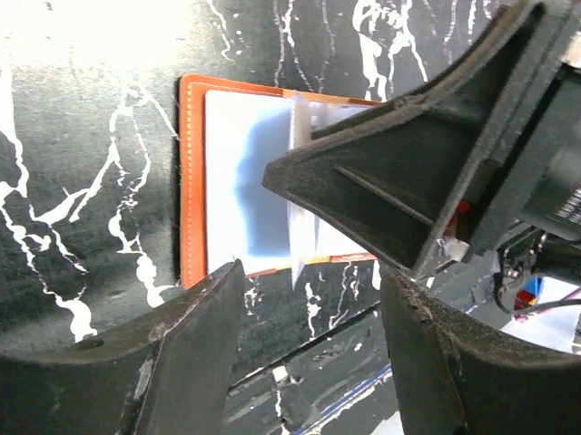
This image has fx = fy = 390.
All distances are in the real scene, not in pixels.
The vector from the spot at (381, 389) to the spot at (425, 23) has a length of 297 millimeters.
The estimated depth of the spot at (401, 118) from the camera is 134 millimeters.
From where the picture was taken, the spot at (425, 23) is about 273 millimeters away.
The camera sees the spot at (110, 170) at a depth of 175 millimeters.
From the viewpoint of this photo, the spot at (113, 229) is 181 millimeters away.
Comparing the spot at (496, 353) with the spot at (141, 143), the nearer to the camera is the spot at (496, 353).
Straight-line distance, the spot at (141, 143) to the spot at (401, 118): 115 millimeters.
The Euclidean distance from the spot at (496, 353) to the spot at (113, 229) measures 166 millimeters.
